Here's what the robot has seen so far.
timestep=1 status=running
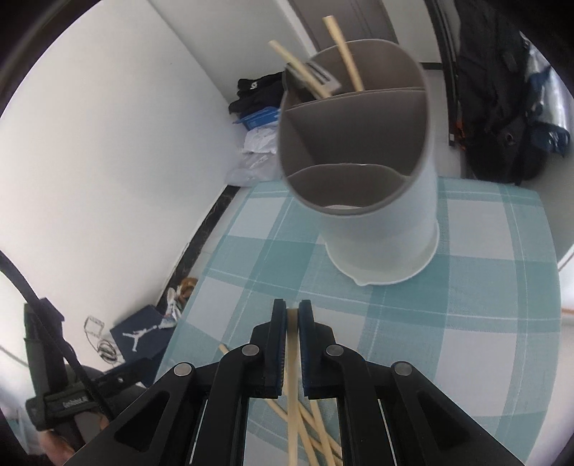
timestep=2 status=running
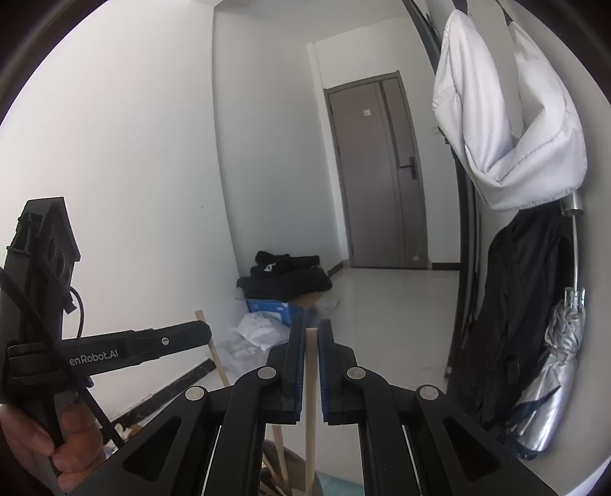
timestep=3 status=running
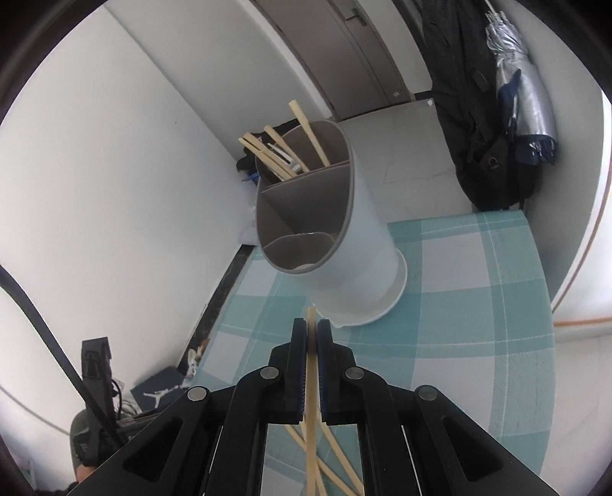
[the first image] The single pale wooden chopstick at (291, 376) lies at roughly 11 cm from the camera.
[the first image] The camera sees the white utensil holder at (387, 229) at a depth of 12 cm.
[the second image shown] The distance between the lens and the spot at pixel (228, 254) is 125 cm.
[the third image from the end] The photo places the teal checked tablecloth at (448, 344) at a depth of 13 cm.
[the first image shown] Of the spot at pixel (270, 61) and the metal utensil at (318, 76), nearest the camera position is the metal utensil at (318, 76).
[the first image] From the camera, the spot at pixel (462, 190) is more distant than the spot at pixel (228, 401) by 14 cm.
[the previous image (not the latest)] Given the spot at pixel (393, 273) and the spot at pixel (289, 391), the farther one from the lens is the spot at pixel (393, 273).
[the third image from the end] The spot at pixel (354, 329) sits 18 cm from the camera.
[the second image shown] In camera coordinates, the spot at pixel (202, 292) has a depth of 110 cm.
